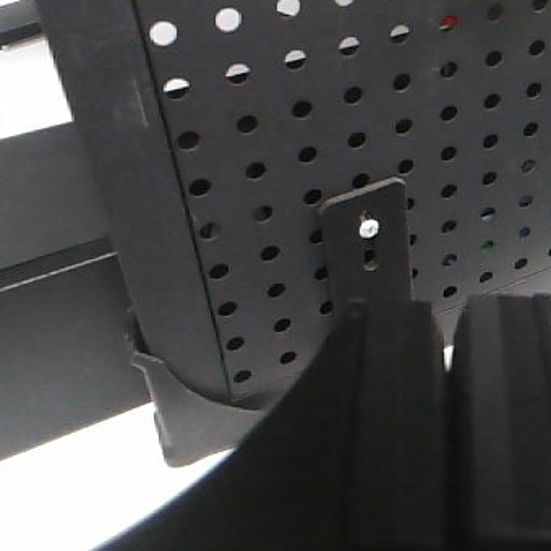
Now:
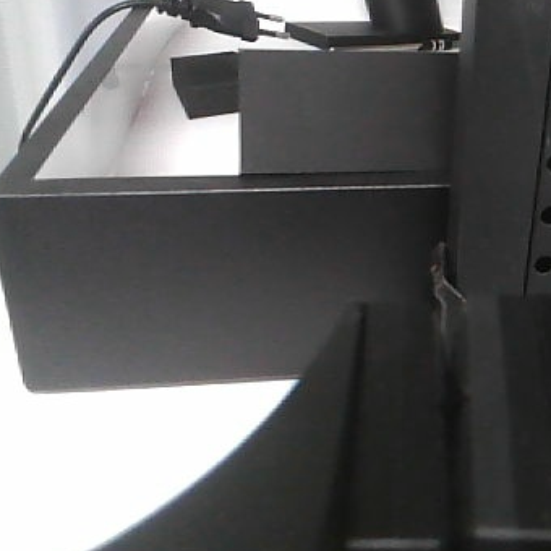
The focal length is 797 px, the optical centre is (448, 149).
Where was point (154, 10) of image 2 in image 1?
out of view
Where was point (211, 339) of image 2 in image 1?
out of view
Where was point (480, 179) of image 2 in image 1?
[140, 265]
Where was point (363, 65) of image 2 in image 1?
[5, 155]
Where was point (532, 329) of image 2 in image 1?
on the gripper
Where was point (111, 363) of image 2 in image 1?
out of view
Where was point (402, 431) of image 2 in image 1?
on the gripper
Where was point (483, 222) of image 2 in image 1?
[157, 296]
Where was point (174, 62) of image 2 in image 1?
out of view
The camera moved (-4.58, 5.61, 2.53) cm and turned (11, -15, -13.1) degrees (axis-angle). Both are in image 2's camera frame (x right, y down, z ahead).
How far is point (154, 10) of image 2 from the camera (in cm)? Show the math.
Same point in image 1: out of view, so can't triangulate
Depth ≈ 41.6 cm
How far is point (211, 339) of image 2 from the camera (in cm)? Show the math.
Same point in image 1: out of view, so can't triangulate
Depth ≈ 25.4 cm
